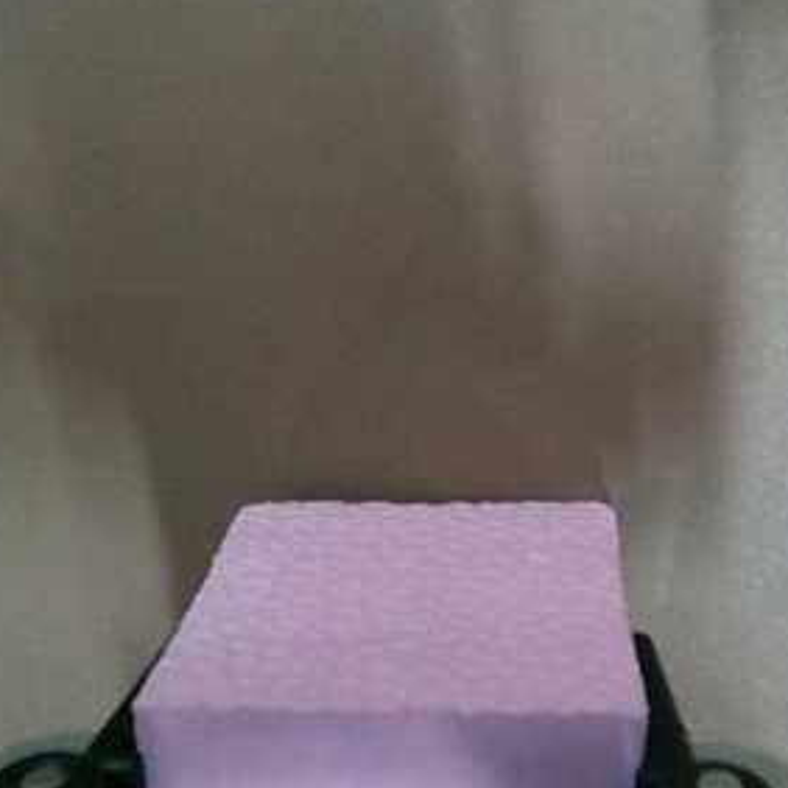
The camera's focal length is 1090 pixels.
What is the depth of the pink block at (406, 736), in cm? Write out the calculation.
Real size: about 5.5 cm
Edge pixels: (141, 736), (641, 736)
Apparent size = 641 - 141 = 500 px
Depth = focal length * real size / apparent size = 1090 * 5.5 / 500 = 12.0 cm
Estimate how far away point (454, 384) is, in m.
0.17
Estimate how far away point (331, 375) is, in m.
0.17
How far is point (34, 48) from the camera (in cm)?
16.4
